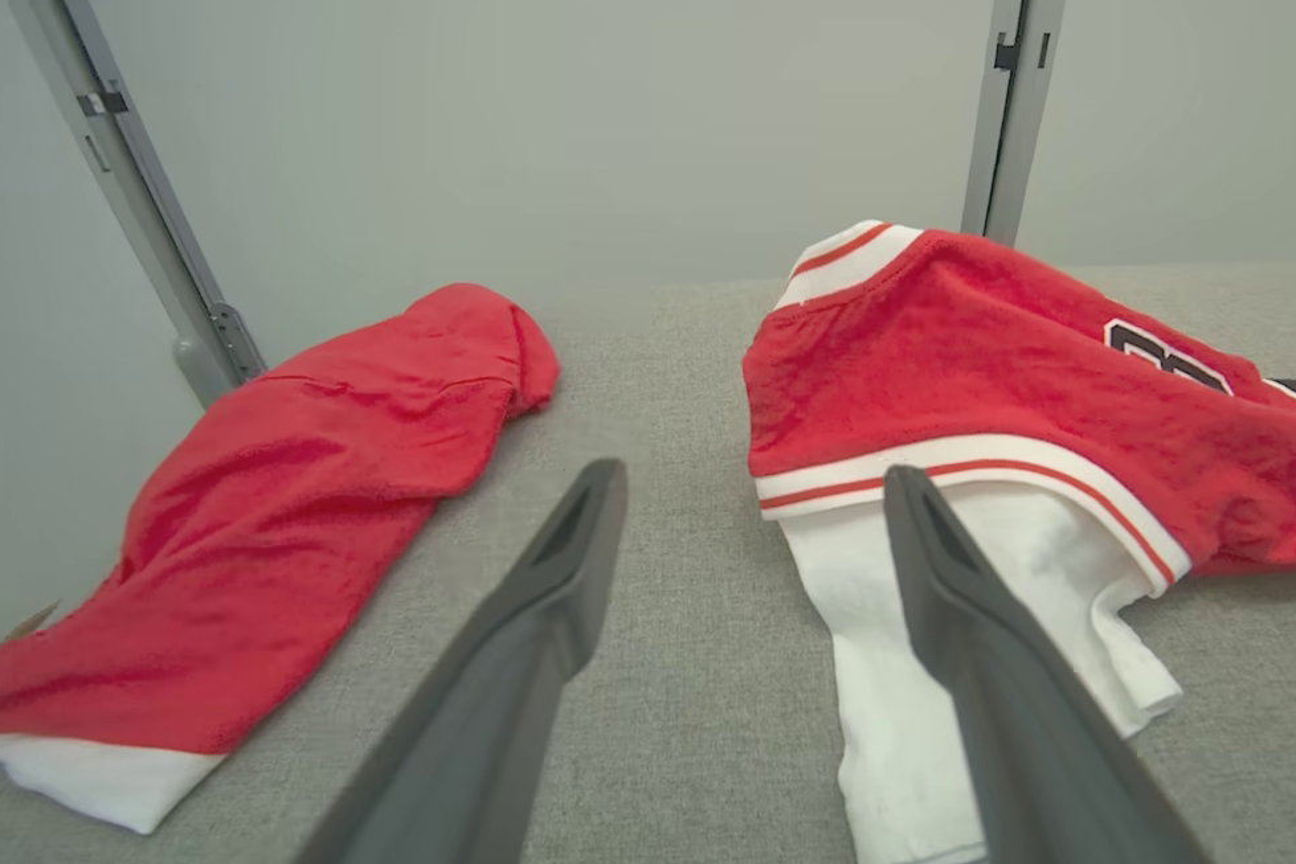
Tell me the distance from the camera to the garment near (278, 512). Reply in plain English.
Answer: About 22.5 centimetres from the camera.
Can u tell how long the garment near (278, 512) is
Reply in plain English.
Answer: Probably 26.3 centimetres.
